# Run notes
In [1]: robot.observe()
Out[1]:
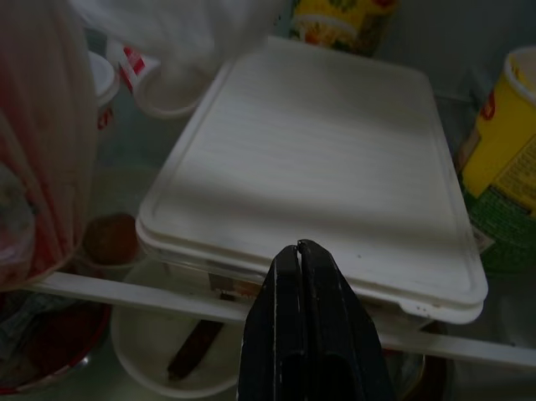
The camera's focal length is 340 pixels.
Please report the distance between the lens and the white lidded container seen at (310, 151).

Somewhere near 0.224 metres.

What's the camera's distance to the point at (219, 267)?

I'd estimate 0.175 metres.

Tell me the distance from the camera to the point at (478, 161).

Somewhere near 0.222 metres.

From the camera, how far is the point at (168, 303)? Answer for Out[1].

About 0.196 metres.

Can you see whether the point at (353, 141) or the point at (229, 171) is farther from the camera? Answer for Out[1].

The point at (353, 141) is further.

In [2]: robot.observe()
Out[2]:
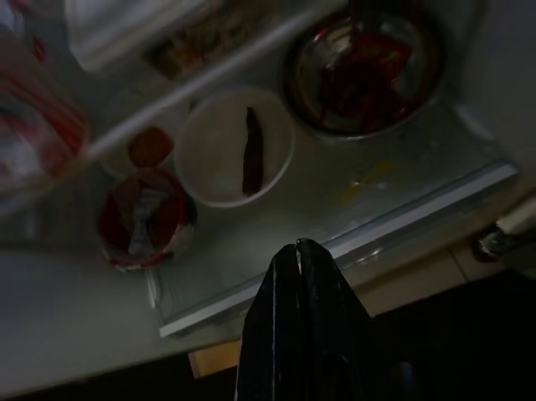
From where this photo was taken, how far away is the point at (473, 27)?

About 0.294 metres.

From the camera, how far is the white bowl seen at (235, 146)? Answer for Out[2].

Depth: 0.420 metres.

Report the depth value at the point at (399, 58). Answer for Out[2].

Close to 0.333 metres.

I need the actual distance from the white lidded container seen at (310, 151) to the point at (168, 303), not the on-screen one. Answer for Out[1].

Around 0.129 metres.

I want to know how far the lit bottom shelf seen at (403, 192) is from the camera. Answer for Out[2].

Roughly 0.358 metres from the viewpoint.

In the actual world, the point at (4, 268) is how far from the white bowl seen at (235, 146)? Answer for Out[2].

Looks like 0.259 metres.

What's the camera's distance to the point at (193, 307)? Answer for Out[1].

0.197 metres from the camera.

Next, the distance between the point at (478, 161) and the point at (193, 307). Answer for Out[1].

Just about 0.204 metres.

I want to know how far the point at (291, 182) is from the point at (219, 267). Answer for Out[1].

Roughly 0.067 metres in a straight line.

